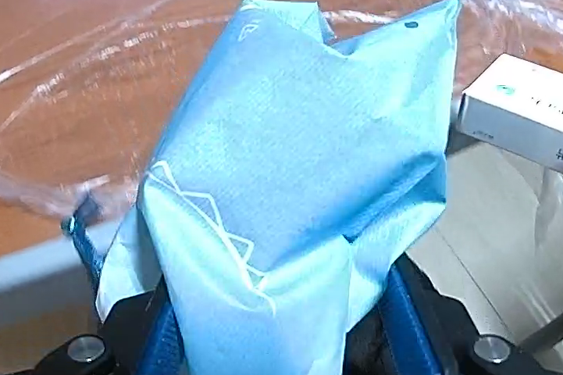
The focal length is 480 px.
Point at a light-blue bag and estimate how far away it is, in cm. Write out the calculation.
Position in the image: (297, 169)
Edges: (154, 154), (387, 275)
Size in the image = √((387 - 154)² + (275 - 154)²) = 263 px
Physical size ≈ 5.6 cm
Depth = focal length · physical size / size in the image = 480 · 5.6 / 263 = 10.2 cm
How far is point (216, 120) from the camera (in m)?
0.099
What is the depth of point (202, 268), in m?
0.090
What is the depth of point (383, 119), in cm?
9.4
